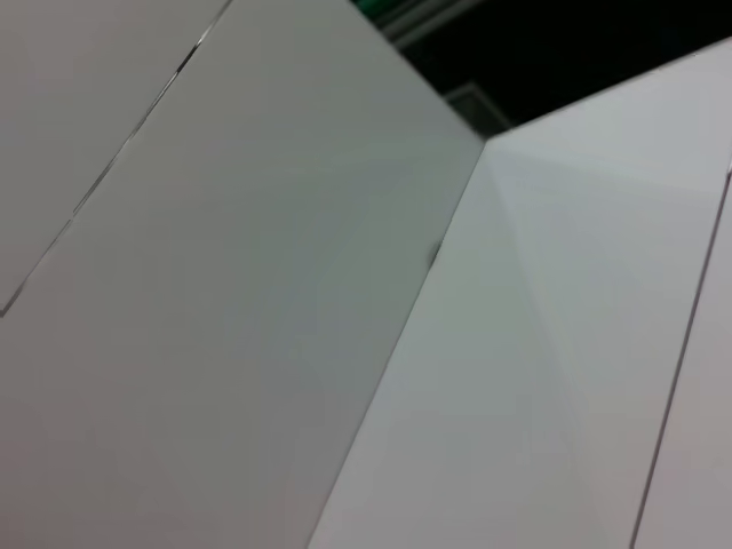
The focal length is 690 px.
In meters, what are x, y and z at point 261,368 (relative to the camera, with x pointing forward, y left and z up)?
(0.756, 0.123, -0.101)

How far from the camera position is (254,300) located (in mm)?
772

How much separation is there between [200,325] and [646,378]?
0.432 m

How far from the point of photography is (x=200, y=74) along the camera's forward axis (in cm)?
77.1

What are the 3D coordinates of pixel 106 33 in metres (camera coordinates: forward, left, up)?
(0.712, 0.272, 0.247)

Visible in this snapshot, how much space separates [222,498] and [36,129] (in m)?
0.400

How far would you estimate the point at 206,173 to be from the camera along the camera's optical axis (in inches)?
29.95

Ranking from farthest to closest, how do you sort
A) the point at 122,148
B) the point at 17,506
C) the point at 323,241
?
the point at 323,241 → the point at 122,148 → the point at 17,506

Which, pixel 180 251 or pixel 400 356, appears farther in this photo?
pixel 400 356

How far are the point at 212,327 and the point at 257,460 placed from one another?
0.148m

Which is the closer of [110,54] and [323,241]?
[110,54]

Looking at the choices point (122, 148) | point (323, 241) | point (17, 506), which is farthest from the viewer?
point (323, 241)

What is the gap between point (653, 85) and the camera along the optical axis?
79.9cm

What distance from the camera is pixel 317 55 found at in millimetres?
873

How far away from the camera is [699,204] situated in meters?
0.637

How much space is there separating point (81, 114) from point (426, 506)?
1.678ft

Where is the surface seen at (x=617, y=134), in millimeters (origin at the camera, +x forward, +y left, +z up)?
(801, -279, 163)

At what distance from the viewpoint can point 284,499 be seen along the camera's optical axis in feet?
2.445

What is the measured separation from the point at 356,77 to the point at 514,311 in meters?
0.378

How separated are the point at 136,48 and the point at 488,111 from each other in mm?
2636

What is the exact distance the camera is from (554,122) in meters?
0.923

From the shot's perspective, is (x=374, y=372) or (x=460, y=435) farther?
(x=374, y=372)

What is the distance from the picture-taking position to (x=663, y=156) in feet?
2.347
